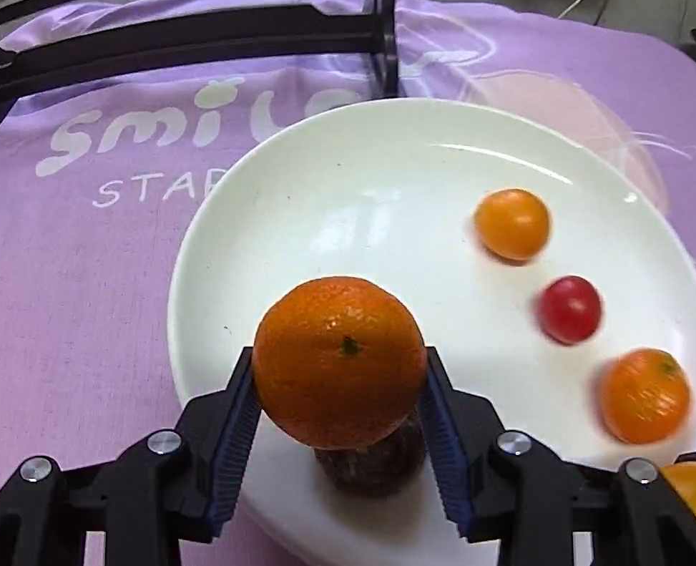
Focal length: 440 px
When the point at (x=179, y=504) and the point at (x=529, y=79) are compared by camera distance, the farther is the point at (x=529, y=79).
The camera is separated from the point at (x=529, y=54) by 32.4 cm.
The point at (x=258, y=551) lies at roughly 14.2 cm from the camera.
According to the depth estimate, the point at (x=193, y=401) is 9.6 cm from the camera.
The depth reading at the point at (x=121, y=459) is 7.2 cm.
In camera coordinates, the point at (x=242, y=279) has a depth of 19.5 cm.
